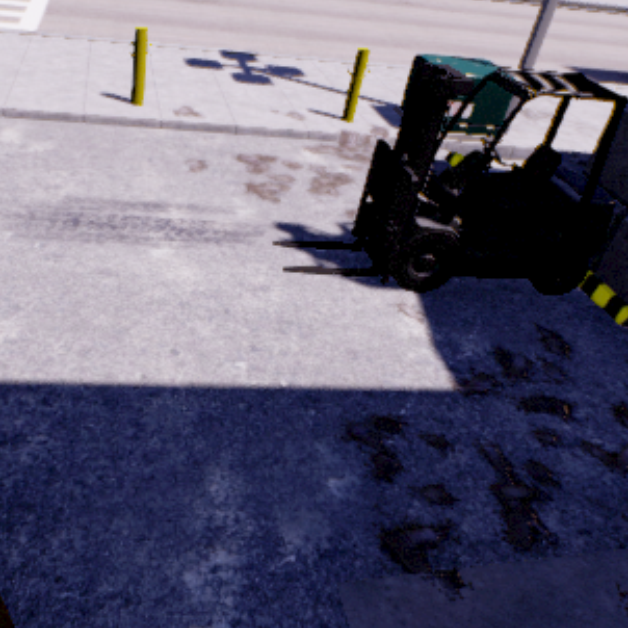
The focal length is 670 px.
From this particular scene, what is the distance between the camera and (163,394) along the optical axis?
546cm

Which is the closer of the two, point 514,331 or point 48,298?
point 48,298

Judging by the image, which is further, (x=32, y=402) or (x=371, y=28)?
(x=371, y=28)

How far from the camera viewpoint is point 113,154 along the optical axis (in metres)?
9.60

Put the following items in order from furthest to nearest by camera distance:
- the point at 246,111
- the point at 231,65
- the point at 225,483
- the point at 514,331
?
the point at 231,65, the point at 246,111, the point at 514,331, the point at 225,483

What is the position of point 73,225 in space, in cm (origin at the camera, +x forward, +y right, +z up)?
(759, -287, 104)

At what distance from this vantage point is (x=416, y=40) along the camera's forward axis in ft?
70.7

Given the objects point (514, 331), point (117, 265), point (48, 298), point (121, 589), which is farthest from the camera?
point (514, 331)

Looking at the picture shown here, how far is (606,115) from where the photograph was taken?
52.1 ft

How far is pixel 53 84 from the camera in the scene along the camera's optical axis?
37.4 feet

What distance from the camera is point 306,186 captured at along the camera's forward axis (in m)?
9.93

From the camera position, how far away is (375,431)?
5671mm

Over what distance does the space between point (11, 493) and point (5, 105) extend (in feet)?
26.2

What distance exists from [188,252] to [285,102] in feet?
20.2

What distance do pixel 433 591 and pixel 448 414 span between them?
1.99 meters

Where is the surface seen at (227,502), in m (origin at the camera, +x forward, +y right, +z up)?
(4.65, -0.64, -1.36)

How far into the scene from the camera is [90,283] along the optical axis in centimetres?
663

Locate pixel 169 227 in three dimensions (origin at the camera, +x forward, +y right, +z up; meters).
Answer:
(8.01, -1.81, 1.04)

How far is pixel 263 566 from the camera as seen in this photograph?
427 centimetres

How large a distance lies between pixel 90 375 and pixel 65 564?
6.25 ft

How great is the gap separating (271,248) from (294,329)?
5.55 ft

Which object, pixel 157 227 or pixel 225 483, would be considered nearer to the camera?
pixel 225 483

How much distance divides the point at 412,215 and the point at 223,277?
2344mm
